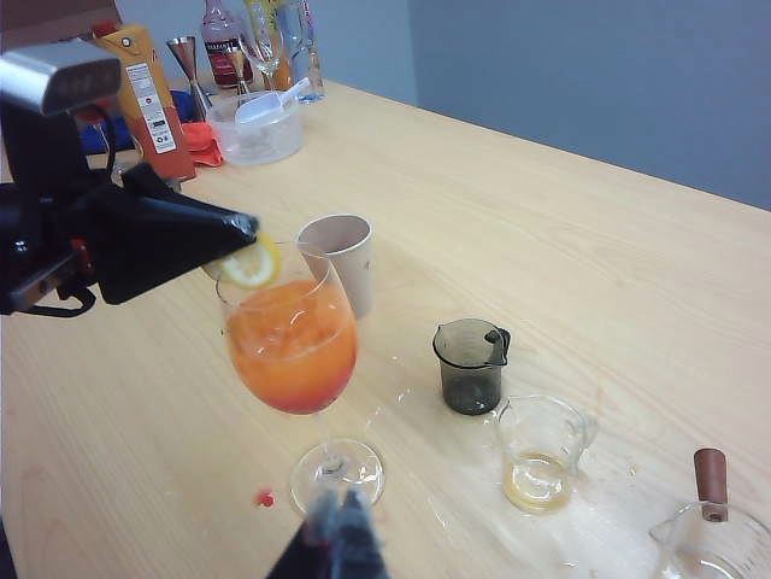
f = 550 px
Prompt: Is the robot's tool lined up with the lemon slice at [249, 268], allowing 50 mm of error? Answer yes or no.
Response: no

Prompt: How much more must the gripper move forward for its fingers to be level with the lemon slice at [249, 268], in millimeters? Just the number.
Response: 215

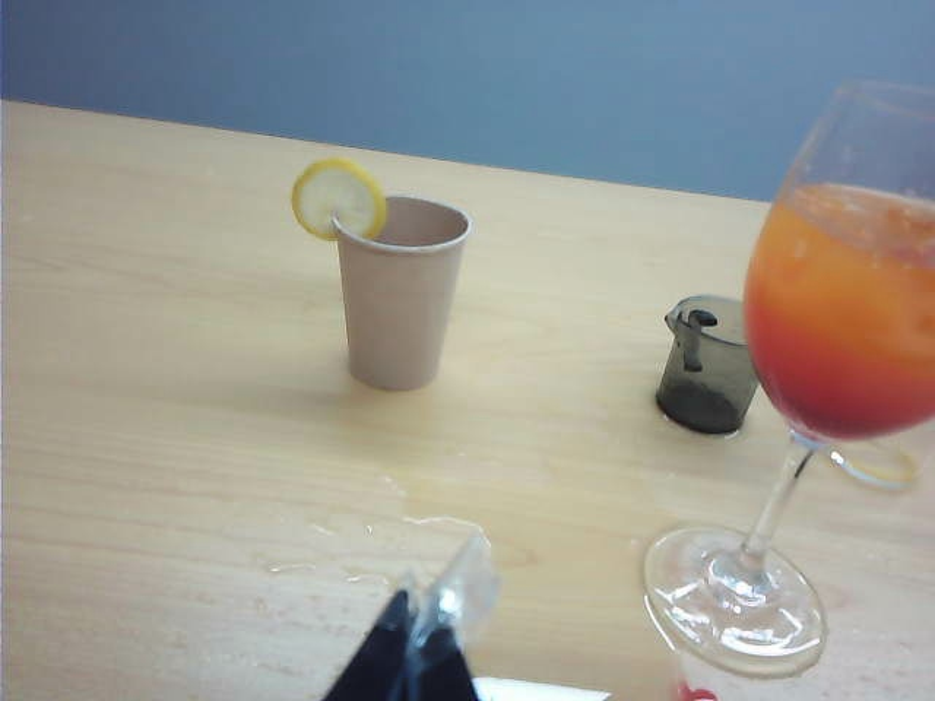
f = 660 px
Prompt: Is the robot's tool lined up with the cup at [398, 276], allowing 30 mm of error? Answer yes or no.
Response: no

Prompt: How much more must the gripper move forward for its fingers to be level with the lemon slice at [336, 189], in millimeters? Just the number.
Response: 275

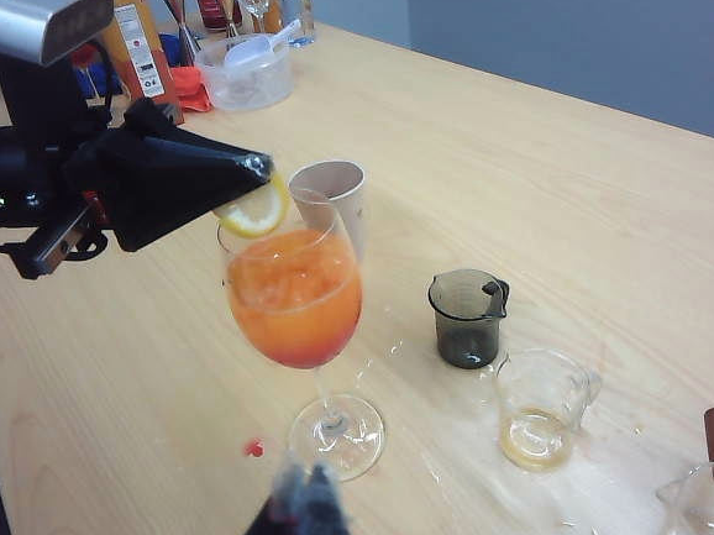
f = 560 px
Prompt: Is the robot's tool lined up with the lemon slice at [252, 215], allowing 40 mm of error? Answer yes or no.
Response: no

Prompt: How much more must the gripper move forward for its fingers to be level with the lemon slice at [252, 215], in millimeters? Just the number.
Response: 220

